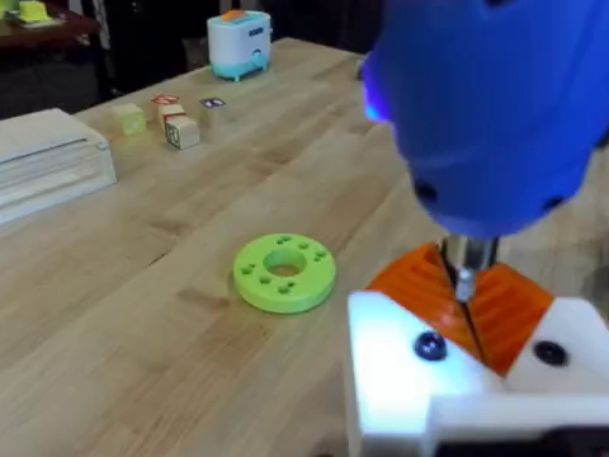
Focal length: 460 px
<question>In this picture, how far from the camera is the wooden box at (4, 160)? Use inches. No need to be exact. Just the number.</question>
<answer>18</answer>
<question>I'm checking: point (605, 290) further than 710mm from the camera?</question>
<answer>No</answer>
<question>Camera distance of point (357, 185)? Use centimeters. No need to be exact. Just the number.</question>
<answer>55</answer>
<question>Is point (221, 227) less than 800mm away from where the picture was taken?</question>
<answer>Yes</answer>
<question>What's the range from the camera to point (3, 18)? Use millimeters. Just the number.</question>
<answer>1389</answer>
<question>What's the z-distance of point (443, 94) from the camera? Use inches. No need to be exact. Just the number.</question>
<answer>3</answer>
